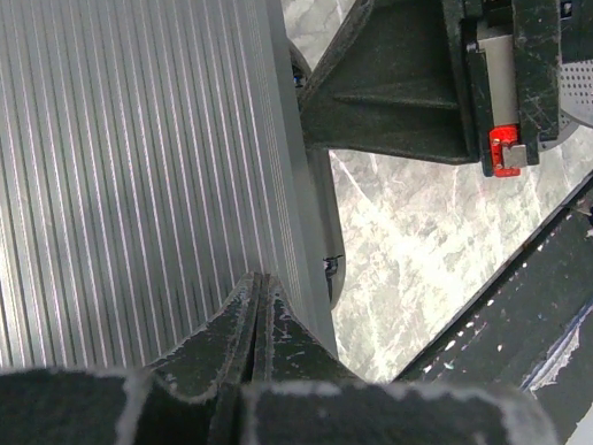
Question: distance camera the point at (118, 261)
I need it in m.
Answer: 0.130 meters.

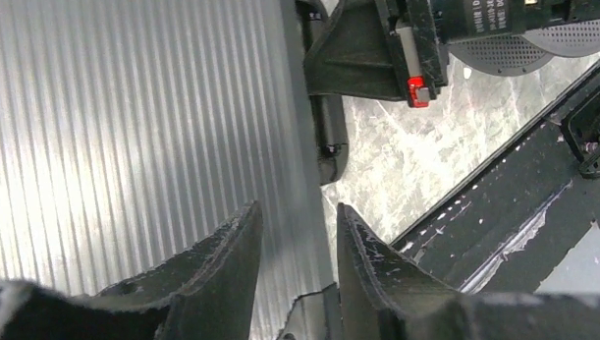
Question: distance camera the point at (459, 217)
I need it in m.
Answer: 0.355 meters.

